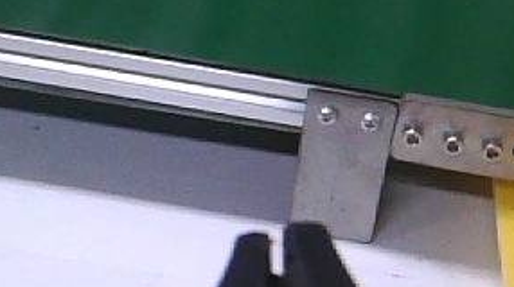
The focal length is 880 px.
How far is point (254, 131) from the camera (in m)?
0.405
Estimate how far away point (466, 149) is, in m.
0.318
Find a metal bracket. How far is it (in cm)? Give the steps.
Pixel: (347, 130)
Edge pixels: (301, 159), (383, 172)
Size in the image = sqrt((383 - 301)^2 + (172 - 159)^2) = 83 px
Real size ≈ 3.1 cm
Depth = focal length * real size / size in the image = 880 * 3.1 / 83 = 32.9 cm
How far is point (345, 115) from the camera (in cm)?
32.2
